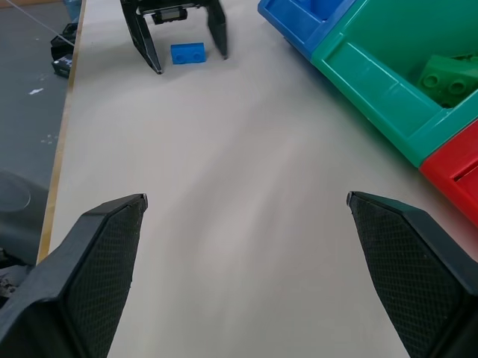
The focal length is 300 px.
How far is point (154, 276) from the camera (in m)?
0.144
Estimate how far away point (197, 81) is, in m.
0.264
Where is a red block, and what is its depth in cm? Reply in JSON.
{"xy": [450, 168], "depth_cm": 14.0}
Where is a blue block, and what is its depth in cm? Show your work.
Pixel: (184, 52)
Edges: (171, 54), (204, 52)
Size in the image = √((204 − 171)² + (54 − 52)²) = 33 px
True size ≈ 3.2 cm
Depth = focal length × true size ÷ size in the image = 300 × 3.2 ÷ 33 = 29.1 cm
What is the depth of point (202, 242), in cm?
15.7
